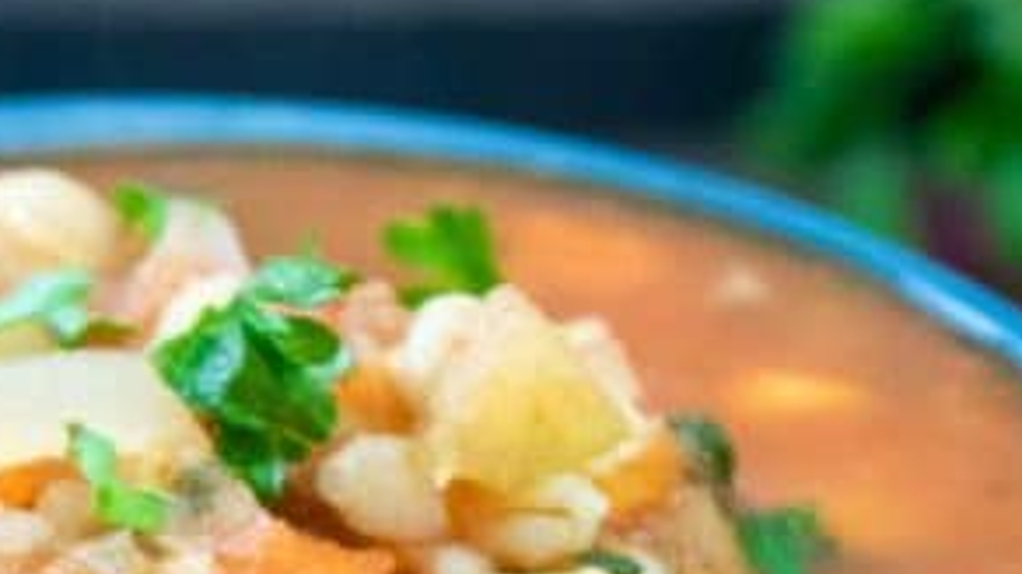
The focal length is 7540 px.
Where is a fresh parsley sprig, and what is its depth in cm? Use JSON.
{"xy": [264, 369], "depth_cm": 44.5}
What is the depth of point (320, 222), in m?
0.503
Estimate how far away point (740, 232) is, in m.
0.499
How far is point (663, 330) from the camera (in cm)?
48.8
